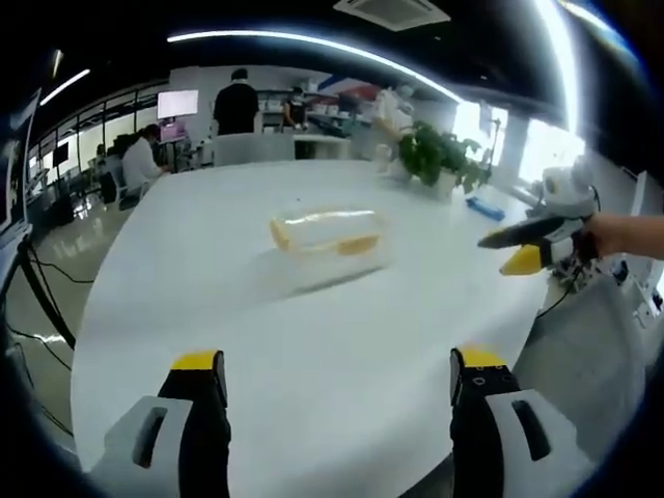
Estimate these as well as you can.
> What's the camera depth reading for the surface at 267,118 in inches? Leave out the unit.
150.1
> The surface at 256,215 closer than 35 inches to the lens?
yes
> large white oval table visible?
yes
